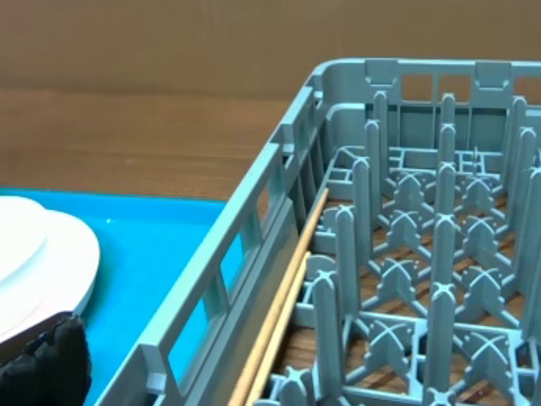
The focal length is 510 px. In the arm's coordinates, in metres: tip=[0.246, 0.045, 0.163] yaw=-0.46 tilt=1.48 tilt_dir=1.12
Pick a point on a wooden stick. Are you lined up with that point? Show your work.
Wooden stick: pixel (250, 384)
Spot straight below the gripper: below the picture
Offset right in the picture ≈ -0.048 m
Offset up in the picture ≈ 0.099 m
Picture right, in the arm's axes = (cos(yaw), sin(yaw)) = (cos(-0.46), sin(-0.46)) = (0.896, -0.444)
Picture up, in the arm's axes = (-sin(yaw), cos(yaw)) = (0.444, 0.896)
Move = offset right * picture right + offset up * picture up = -0.048 * (0.896, -0.444) + 0.099 * (0.444, 0.896) = (0.001, 0.110) m
New position = tip + move = (0.246, 0.045) + (0.001, 0.110) = (0.247, 0.155) m
Distance to move = sqrt(0.001^2 + 0.110^2) = 0.110 m
Lined up (within 0.02 m)? 0.110 >= 0.02, so no
